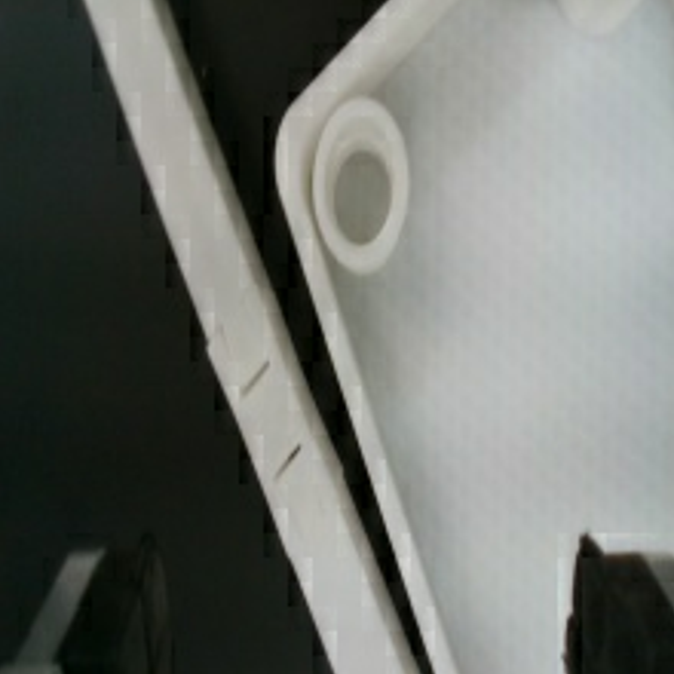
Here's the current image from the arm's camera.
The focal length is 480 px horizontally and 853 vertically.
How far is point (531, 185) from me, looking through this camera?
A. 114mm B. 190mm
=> B.
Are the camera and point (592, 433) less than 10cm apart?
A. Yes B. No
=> B.
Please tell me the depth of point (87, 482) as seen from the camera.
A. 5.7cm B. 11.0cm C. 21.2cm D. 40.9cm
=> C.
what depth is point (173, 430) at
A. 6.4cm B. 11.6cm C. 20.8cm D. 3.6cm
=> C.
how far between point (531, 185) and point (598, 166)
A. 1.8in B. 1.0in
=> B.
